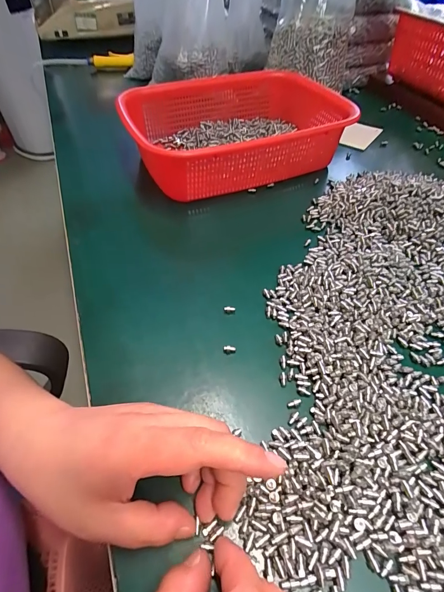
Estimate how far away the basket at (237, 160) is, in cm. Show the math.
Endpoints: (138, 149), (360, 111)
Physical size ≈ 31.1 cm
Size in pixels = √((360 − 138)² + (149 − 111)²) = 225 px
Focal length ≈ 330 px
Depth = focal length × physical size / size in pixels = 330 × 31.1 / 225 = 45.6 cm
